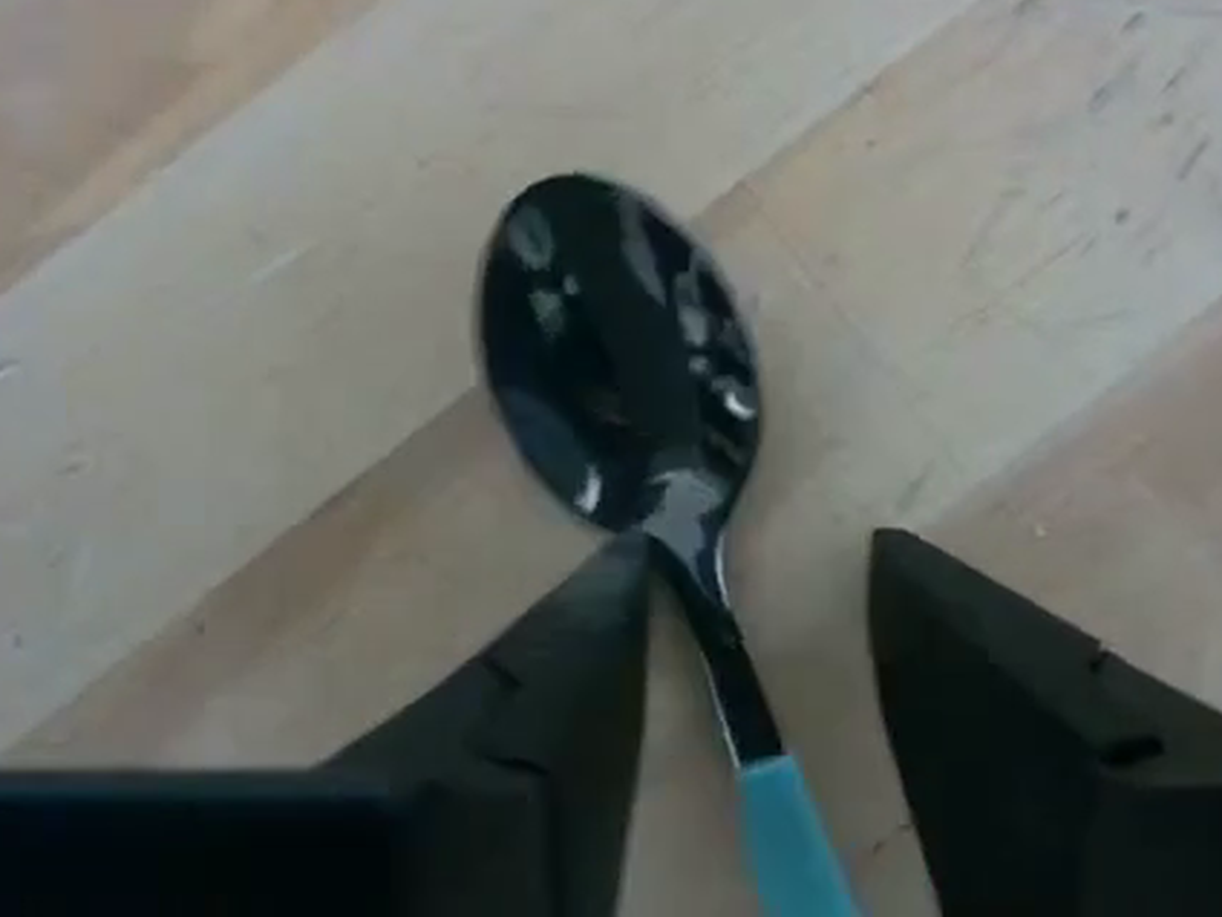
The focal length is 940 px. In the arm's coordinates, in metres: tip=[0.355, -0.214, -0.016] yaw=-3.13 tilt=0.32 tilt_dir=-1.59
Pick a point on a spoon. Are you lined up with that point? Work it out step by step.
Spoon: pixel (621, 384)
Where the gripper would land: (760, 570)
Offset right in the image ≈ -0.016 m
Offset up in the image ≈ 0.022 m
Image right, in the arm's axes = (cos(yaw), sin(yaw)) = (cos(-3.13), sin(-3.13)) = (-1.000, -0.012)
Image up, in the arm's axes = (-sin(yaw), cos(yaw)) = (0.012, -1.000)
Move = offset right × image right + offset up × image up = -0.016 × (-1.000, -0.012) + 0.022 × (0.012, -1.000) = (0.016, -0.022) m
Goal = tip + move = (0.355, -0.214) + (0.016, -0.022) = (0.371, -0.236) m
Length of the move = √(0.016² + (-0.022)²) = 0.027 m
Lined up (within 0.02 m)? 0.027 ≥ 0.02, so no
